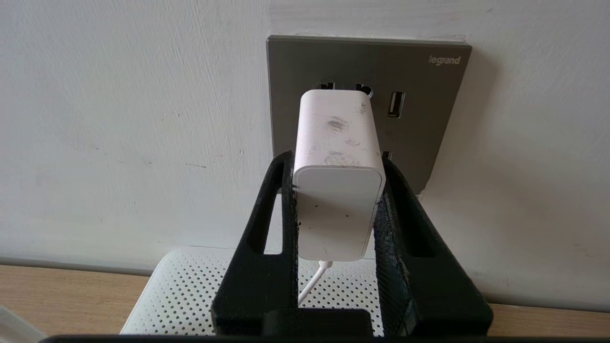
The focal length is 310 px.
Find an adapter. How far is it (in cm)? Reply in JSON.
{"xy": [340, 176], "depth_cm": 10.1}
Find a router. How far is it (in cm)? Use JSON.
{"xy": [186, 291], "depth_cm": 22.0}
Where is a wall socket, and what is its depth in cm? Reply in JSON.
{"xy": [428, 124], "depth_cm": 15.2}
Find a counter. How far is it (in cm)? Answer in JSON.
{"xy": [62, 300], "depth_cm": 25.5}
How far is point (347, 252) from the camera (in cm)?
12.9
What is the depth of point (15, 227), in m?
0.26
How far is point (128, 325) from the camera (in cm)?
20.4
